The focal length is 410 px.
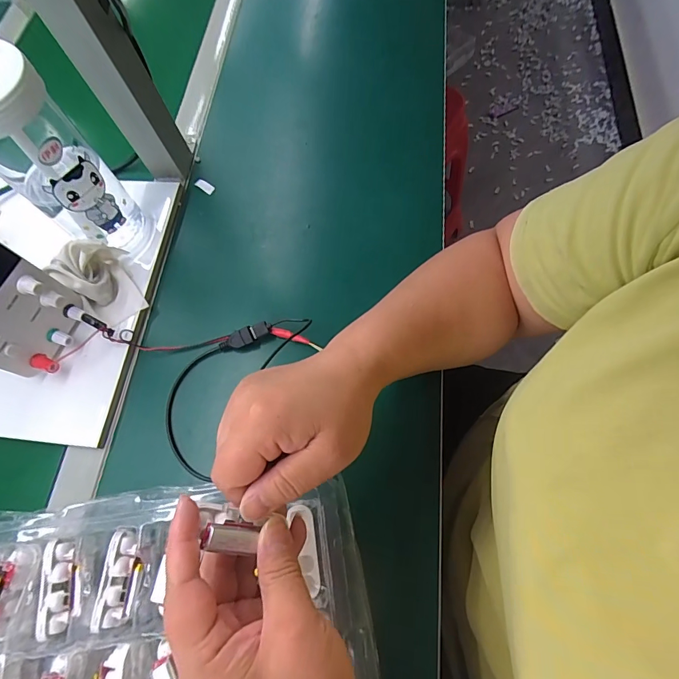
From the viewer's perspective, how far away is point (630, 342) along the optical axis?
0.689 feet

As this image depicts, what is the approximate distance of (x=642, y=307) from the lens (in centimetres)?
21.2

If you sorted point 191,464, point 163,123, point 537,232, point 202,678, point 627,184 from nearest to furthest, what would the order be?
1. point 202,678
2. point 627,184
3. point 537,232
4. point 191,464
5. point 163,123

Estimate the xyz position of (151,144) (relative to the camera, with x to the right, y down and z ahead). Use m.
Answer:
(-0.200, -0.207, 0.431)

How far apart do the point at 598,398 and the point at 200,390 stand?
316 mm

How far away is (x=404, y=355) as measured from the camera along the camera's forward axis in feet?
0.946

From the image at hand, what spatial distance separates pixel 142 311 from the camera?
41.2 cm

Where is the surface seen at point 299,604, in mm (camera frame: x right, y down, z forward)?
(-20, 134, 205)

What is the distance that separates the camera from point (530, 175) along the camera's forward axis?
124.4 cm

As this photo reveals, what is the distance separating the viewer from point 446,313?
0.307 metres

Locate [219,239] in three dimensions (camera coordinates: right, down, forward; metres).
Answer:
(-0.136, -0.113, 0.459)

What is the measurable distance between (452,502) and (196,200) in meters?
0.435

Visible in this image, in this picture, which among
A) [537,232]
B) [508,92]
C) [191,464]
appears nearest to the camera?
[537,232]

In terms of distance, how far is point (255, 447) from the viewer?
0.729 feet

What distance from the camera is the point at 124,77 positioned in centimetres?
36.4

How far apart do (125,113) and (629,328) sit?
1.506ft

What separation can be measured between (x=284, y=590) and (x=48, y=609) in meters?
0.198

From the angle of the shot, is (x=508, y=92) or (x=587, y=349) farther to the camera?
(x=508, y=92)

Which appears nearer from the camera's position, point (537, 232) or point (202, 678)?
point (202, 678)

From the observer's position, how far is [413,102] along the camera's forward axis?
0.631 meters

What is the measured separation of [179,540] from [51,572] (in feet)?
0.521

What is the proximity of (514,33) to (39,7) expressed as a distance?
162.4 cm

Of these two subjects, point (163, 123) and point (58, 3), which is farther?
point (163, 123)
